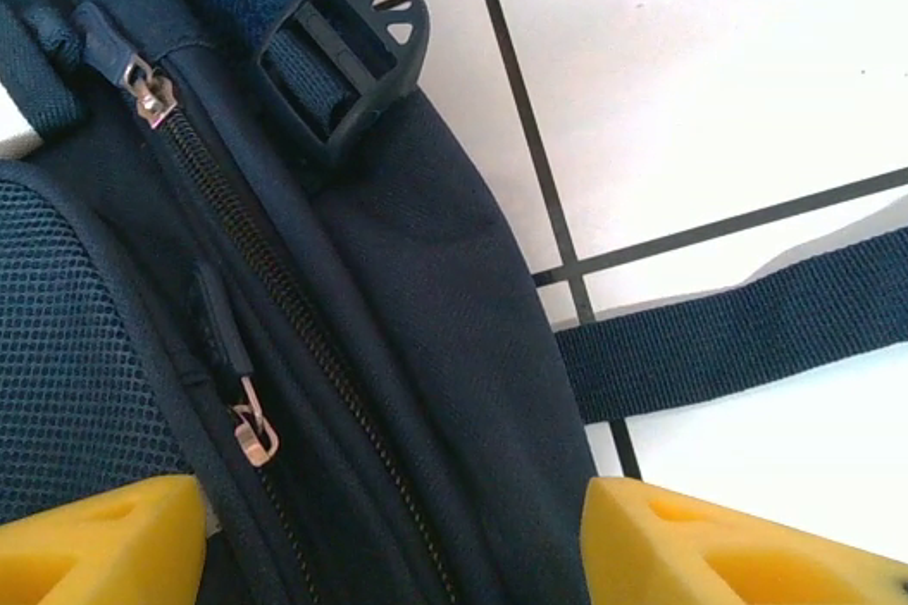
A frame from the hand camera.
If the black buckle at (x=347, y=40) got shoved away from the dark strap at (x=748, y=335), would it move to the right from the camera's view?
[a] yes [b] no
[b]
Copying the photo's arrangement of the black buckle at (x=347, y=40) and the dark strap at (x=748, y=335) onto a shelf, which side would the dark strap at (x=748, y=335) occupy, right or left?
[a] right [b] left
[a]
